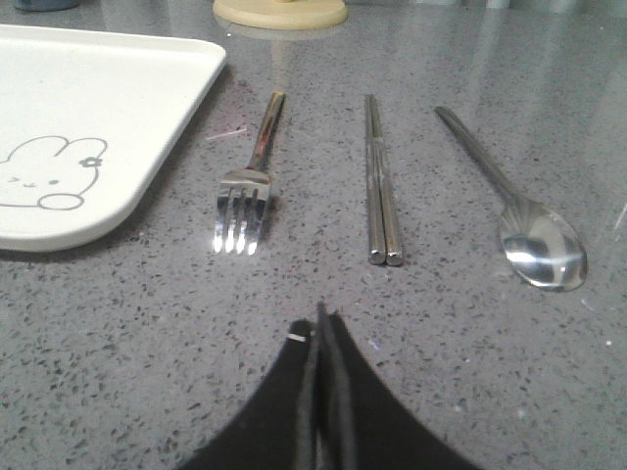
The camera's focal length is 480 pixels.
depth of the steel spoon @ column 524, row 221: 23.7 centimeters
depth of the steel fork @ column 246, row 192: 22.2 centimeters
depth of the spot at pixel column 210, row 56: 39.5 centimeters
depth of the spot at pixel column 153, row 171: 23.7 centimeters
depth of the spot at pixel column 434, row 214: 23.9 centimeters
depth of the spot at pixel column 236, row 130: 30.4 centimeters
